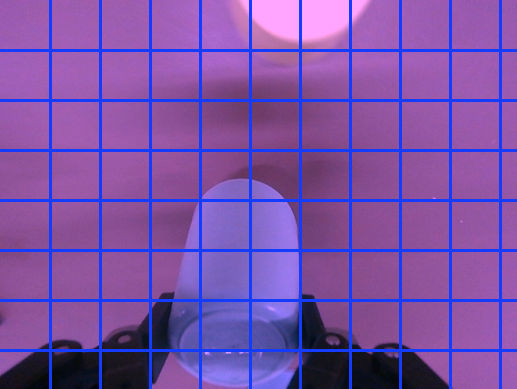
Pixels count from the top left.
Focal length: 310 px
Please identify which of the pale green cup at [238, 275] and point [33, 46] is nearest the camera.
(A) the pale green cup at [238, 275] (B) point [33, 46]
A
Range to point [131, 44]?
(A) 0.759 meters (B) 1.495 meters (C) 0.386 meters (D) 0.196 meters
D
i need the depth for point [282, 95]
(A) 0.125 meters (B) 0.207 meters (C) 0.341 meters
B
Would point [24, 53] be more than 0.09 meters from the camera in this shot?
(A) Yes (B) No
A
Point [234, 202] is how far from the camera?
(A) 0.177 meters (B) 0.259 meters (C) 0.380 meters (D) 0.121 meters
A
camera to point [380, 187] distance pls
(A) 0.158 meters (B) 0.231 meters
B
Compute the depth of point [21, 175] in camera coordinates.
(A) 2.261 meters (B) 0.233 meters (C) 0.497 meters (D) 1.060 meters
B
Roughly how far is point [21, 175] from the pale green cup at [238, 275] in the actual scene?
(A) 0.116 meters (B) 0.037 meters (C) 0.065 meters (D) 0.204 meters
D
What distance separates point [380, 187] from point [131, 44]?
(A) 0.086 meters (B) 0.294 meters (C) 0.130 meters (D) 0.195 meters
D
